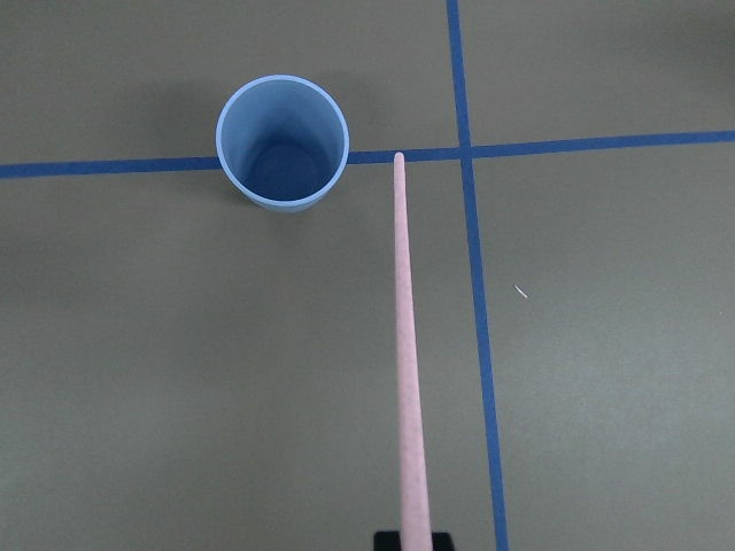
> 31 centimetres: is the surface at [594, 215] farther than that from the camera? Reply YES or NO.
YES
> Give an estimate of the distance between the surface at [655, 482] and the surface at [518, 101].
Measured point to point, the surface at [655, 482] and the surface at [518, 101] are 34.8 centimetres apart.
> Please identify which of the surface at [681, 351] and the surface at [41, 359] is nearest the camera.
Comparing how far the surface at [681, 351] and the surface at [41, 359] are from the camera, the nearer is the surface at [41, 359].
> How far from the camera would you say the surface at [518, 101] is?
From the viewpoint of this photo, the surface at [518, 101] is 45.2 centimetres away.
